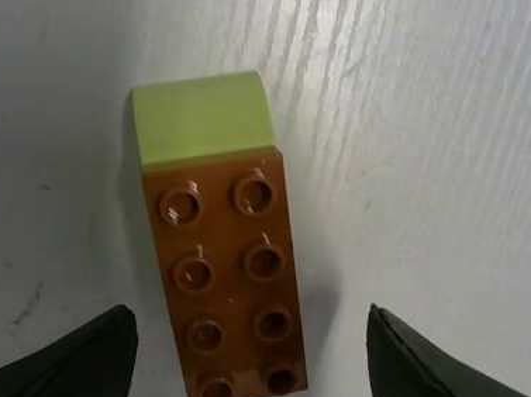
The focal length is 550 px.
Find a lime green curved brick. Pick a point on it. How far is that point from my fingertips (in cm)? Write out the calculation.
Where the fingertips would meet: pixel (248, 316), depth ≈ 14.9 cm
Lime green curved brick: pixel (207, 116), depth ≈ 12.9 cm
Forward = object depth − fingertip depth = 12.9 − 14.9 = -2.0 cm
Right of the fingertips ≈ -0.9 cm
Down from the fingertips ≈ -4.9 cm
Total distance = √(forward² + right² + down²) = √((-2.0)² + (-0.9)² + (-4.9)²) = 5.4 cm
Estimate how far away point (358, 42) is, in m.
0.14
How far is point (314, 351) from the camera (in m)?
0.17
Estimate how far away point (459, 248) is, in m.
0.17
